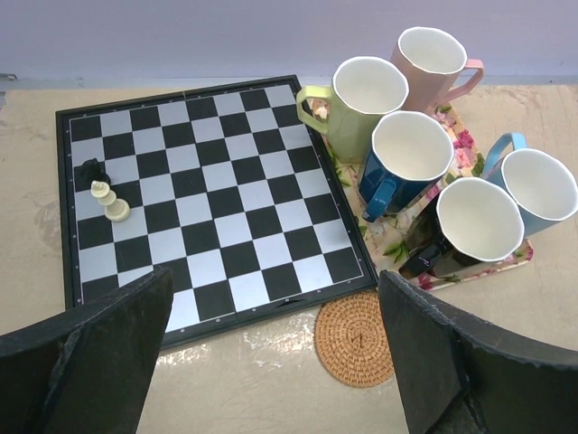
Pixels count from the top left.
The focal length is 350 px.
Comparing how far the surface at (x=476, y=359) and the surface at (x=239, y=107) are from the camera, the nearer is the surface at (x=476, y=359).
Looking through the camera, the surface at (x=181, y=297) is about 357 millimetres away.
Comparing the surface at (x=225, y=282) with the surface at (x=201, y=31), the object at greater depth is the surface at (x=201, y=31).
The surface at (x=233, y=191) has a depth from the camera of 413 millimetres.
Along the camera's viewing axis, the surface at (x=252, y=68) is 532 millimetres out.
